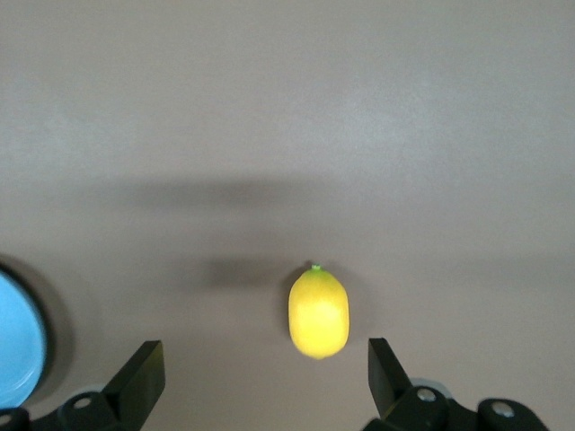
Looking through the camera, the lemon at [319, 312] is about 32.1 cm away.
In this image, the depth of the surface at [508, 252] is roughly 35.8 cm.
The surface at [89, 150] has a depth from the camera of 36.6 cm.
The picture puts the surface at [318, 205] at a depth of 36.2 cm.
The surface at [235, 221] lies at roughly 37.0 cm from the camera.
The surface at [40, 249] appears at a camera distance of 38.6 cm.
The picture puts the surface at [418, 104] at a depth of 34.0 cm.
